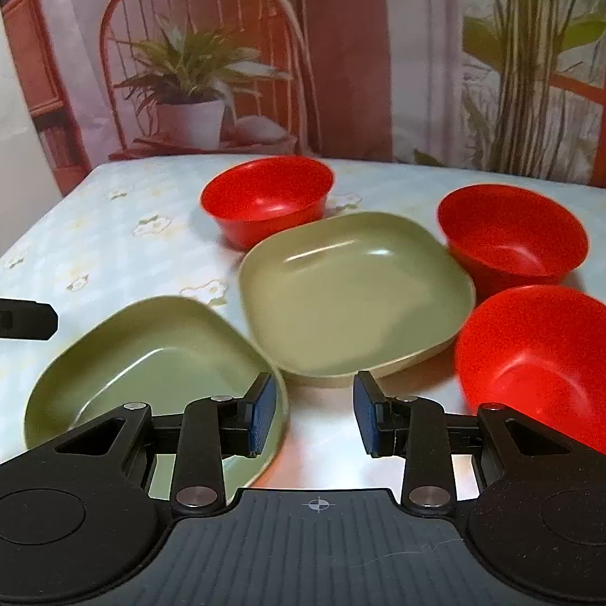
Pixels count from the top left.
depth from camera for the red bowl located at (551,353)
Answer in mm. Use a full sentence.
Measured from the camera, the red bowl located at (551,353) is 213 mm away.
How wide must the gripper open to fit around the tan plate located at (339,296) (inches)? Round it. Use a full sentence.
Side to side, the width of the tan plate located at (339,296) is about 6 in.
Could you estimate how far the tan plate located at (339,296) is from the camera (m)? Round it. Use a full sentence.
Looking through the camera, the tan plate located at (339,296) is about 0.29 m away.
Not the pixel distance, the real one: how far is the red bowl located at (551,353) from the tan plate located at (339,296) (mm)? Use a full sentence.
The actual distance between the red bowl located at (551,353) and the tan plate located at (339,296) is close to 154 mm.
